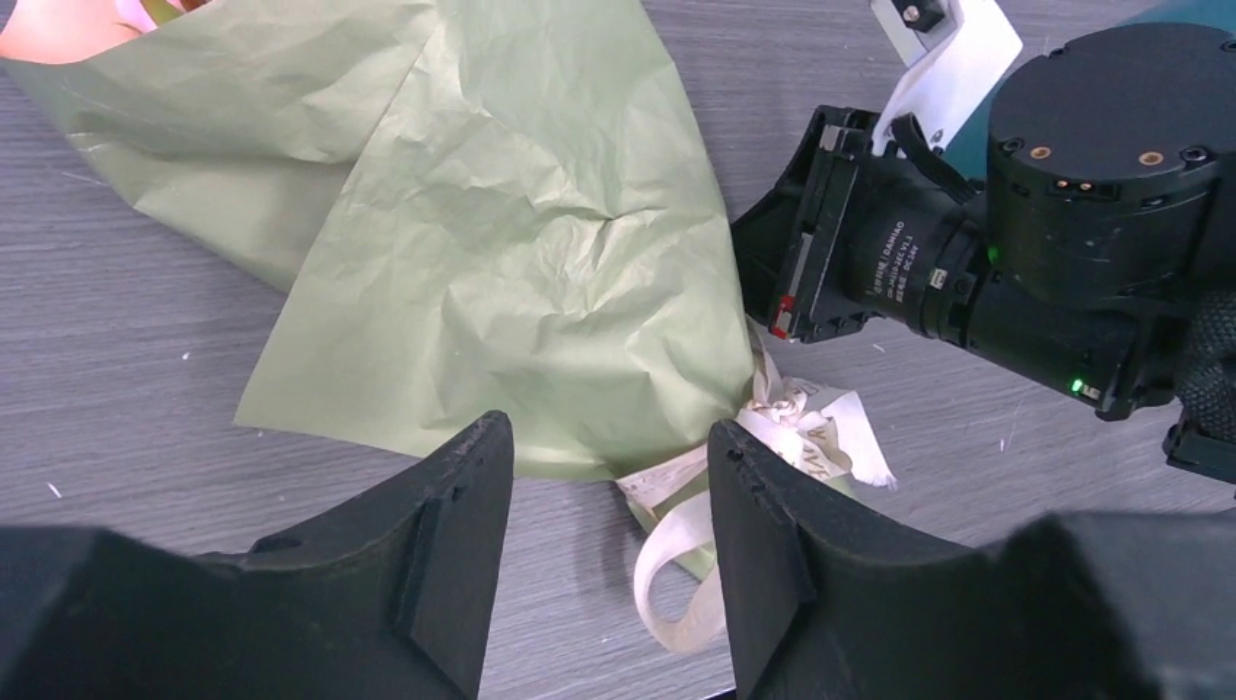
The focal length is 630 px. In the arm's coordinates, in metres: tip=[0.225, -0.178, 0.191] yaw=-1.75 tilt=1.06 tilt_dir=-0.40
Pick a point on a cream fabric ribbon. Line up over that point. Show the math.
Cream fabric ribbon: at (805, 416)
Going straight down, the gripper lands at: (480, 438)
Offset right in the image ≈ 0.127 m
Offset up in the image ≈ 0.010 m
Image right, in the arm's axes = (cos(yaw), sin(yaw)) = (cos(-1.75), sin(-1.75)) = (-0.178, -0.984)
Image up, in the arm's axes = (-sin(yaw), cos(yaw)) = (0.984, -0.178)
Move = offset right × image right + offset up × image up = 0.127 × (-0.178, -0.984) + 0.010 × (0.984, -0.178) = (-0.013, -0.127) m
New position = tip + move = (0.225, -0.178) + (-0.013, -0.127) = (0.212, -0.305) m
Distance to move = √((-0.013)² + (-0.127)²) = 0.128 m
Lined up before the move (within 0.02 m)? 0.128 ≥ 0.02, so no
